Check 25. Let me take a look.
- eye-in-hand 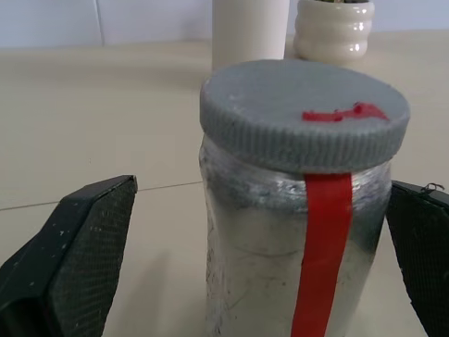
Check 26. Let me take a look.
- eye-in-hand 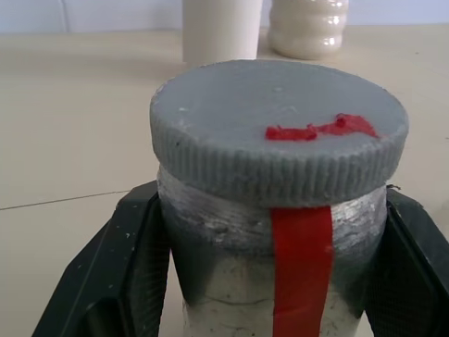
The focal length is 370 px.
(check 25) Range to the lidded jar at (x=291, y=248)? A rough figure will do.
75 mm.
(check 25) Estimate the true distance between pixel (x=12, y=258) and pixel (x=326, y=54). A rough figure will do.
500 mm.
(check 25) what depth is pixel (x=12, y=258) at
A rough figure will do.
63 mm.
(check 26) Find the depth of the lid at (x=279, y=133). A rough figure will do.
59 mm.
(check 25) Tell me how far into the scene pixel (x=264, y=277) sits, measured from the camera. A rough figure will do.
82 mm.
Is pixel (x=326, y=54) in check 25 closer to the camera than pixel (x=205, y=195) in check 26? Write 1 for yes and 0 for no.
0
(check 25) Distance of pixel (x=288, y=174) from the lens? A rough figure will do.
70 mm.
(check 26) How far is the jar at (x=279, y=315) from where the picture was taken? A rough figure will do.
66 mm.
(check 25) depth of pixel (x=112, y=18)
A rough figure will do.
561 mm.
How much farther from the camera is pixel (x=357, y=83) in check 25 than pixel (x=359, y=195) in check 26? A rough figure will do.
29 mm.
